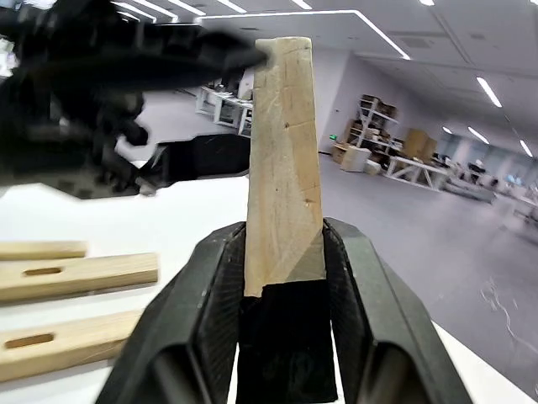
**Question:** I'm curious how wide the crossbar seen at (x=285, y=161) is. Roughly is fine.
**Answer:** 3 cm.

